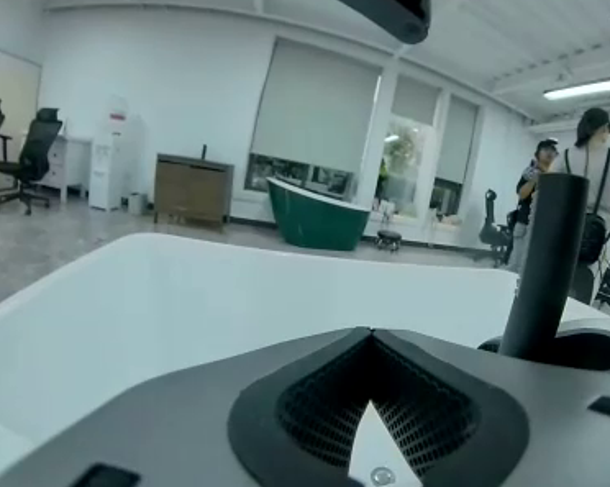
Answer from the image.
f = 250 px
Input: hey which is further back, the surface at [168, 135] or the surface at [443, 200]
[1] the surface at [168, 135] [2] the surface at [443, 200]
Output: 2
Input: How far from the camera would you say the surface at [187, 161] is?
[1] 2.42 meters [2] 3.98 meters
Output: 1
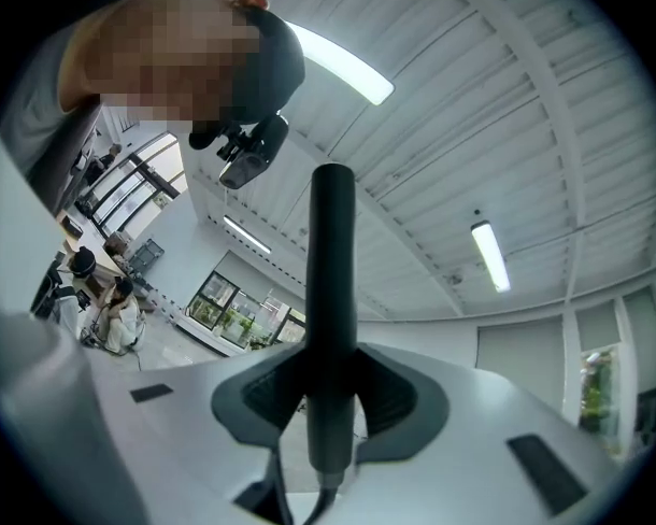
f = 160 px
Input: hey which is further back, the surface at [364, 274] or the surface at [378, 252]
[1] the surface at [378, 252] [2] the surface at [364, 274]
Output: 2
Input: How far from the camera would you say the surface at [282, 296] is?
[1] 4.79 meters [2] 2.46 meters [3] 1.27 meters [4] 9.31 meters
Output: 1
